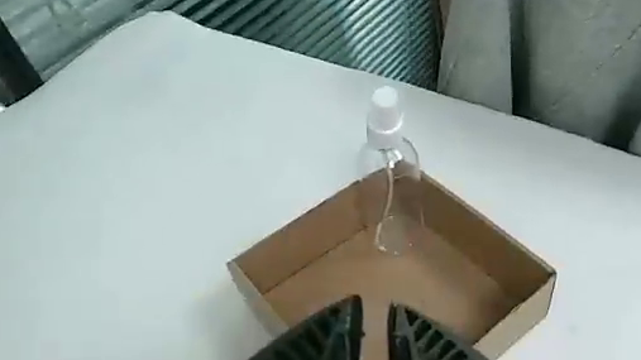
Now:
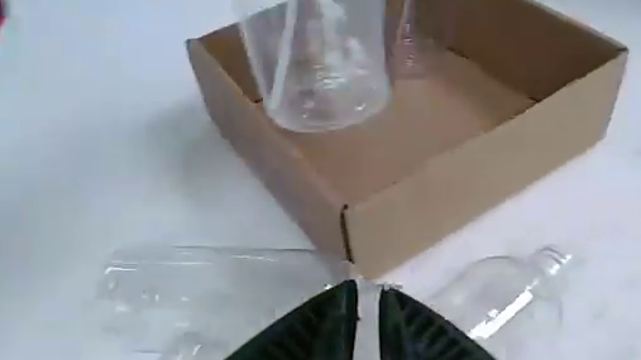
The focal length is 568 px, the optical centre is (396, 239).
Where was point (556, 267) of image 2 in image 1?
out of view
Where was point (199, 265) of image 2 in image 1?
out of view
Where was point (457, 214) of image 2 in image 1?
out of view
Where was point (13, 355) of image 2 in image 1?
out of view
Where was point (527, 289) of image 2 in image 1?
out of view
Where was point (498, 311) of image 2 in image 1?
out of view
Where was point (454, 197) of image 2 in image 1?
out of view
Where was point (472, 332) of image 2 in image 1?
out of view
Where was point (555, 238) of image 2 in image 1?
out of view
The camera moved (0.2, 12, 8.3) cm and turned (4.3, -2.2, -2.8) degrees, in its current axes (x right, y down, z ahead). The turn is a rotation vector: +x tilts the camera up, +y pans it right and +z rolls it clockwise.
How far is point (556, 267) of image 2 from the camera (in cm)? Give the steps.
In image 1: out of view, so can't triangulate
Depth ≈ 24.7 cm
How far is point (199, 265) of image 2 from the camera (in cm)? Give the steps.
In image 1: out of view, so can't triangulate
Depth ≈ 26.6 cm
